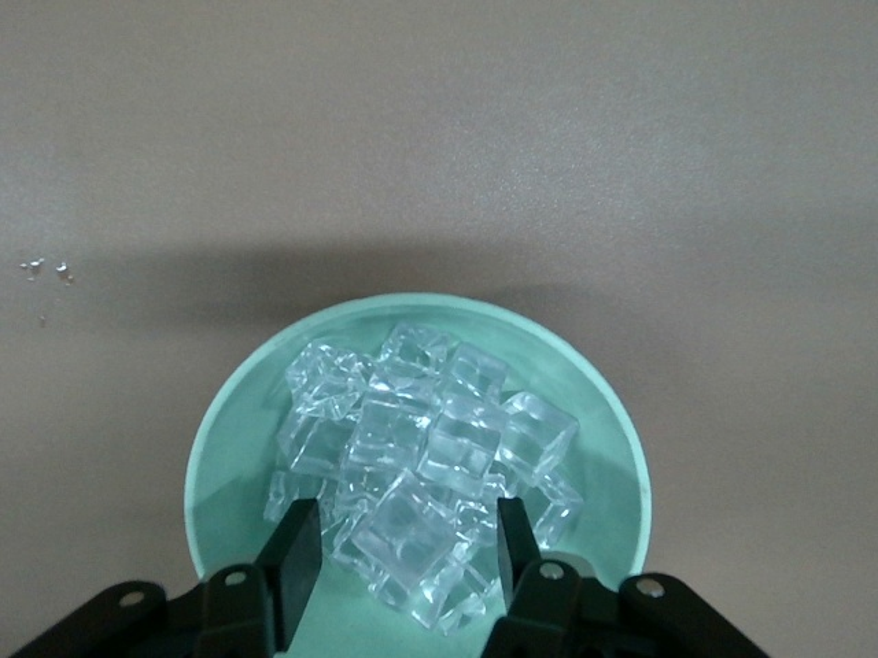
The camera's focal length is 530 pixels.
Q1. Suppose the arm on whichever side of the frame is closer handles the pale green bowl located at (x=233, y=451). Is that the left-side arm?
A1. yes

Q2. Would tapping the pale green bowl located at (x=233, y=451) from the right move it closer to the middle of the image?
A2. no

